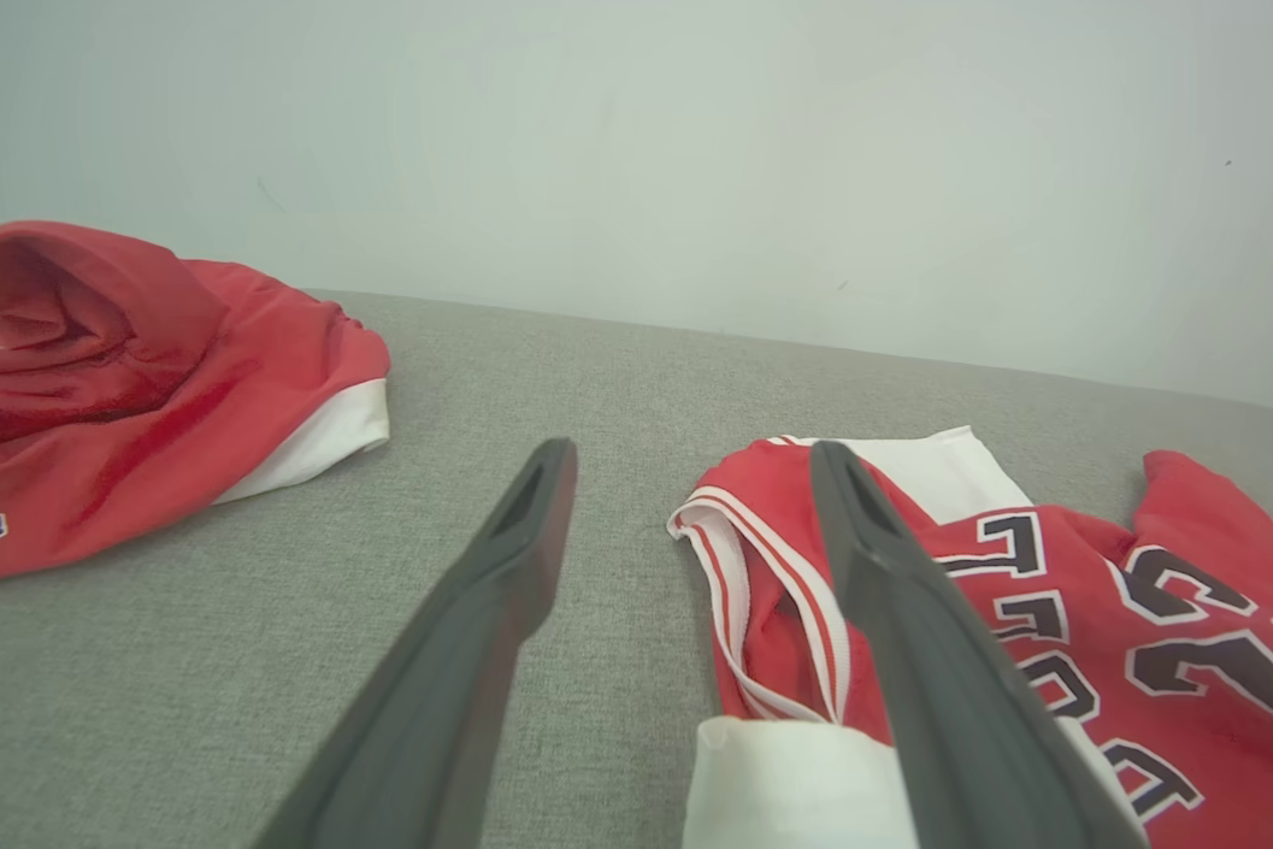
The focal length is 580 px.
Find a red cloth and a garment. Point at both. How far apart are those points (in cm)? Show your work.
Red cloth: pixel (84, 429), depth ≈ 20.7 cm
Garment: pixel (1186, 642), depth ≈ 18.8 cm
Difference across the image ≈ 39.7 cm
Depth difference = 20.7 - 18.8 = 1.9 cm
Total distance = √(difference across the image² + depth difference²) = √(39.7² + 1.9²) = 39.7 cm
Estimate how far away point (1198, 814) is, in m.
0.181
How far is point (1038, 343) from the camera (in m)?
0.689
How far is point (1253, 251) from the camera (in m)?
0.643
